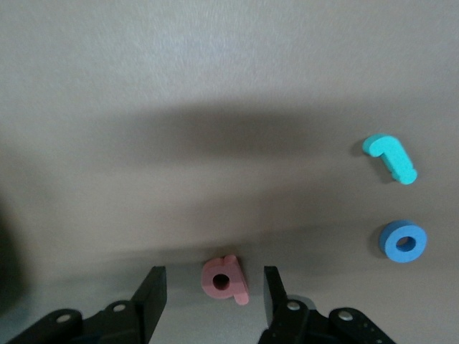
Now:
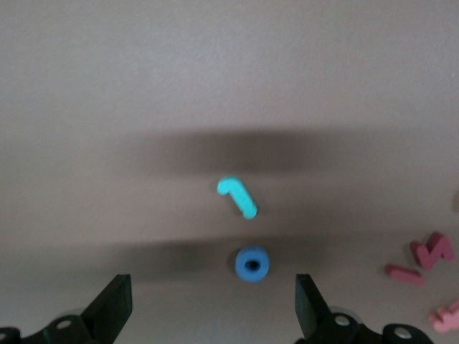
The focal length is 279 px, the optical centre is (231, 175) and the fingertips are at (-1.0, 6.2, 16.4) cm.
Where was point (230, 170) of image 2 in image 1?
[380, 127]
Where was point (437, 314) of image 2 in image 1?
out of view
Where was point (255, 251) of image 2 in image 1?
[409, 226]
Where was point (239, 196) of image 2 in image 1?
[396, 158]
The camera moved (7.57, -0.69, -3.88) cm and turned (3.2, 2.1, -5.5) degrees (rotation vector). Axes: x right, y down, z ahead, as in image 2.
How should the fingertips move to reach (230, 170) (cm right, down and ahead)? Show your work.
Match in image 1: (380, 127)
Lens distortion: small
Corrected for the turn = (380, 127) rotated by (-3.2, -2.1, 5.5) degrees = (369, 157)
Disparity in x = 369 - 230 = 139 px
Pixels from centre = 369 - 231 = 138 px
Depth = (focal length * move right - pixels from centre * move ahead) / disparity = (279 * 7.57 - 138 * (-3.88)) / 139 = (2112.03 - (-535.44)) / 139 = 2647.47 / 139 = 19.0 cm
Right of the camera = (x - centre x) * depth / focal length = (230 - 231) * 19.0 / 279 = -0.1 cm
Down from the camera = (y - centre y) * depth / focal length = (170 - 175) * 19.0 / 279 = -0.3 cm
Offset = (right, down, depth) - fingertips = (-0.1, -0.3, 19.0) - (-1.0, 6.2, 16.4) = (0.9, -6.5, 2.6) cm
Between the fingers? no
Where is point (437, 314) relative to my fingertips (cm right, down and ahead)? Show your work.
Match in image 1: out of view, so can't triangulate
Depth by eye: about 21.9 cm
Right of the camera: about 16.3 cm
Down from the camera: about 11.1 cm
Offset = (right, down, depth) - fingertips = (16.3, 11.1, 21.9) - (-1.0, 6.2, 16.4) = (17.3, 4.9, 5.5) cm
Between the fingers? no
